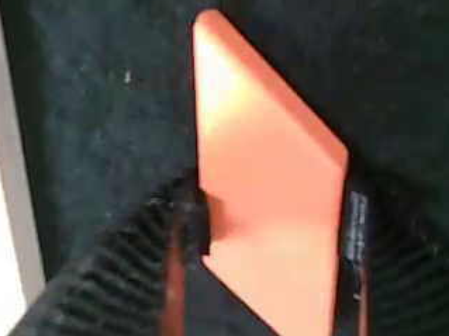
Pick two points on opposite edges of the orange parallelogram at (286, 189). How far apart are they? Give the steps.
Physical size ≈ 2.6 cm
Edge pixels: (204, 194), (343, 187)
Size in pixels = sqrt((343 - 204)^2 + (194 - 187)^2) = 139 px
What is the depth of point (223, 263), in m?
0.124
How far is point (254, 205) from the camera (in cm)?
11.6
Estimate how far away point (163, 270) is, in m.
0.098
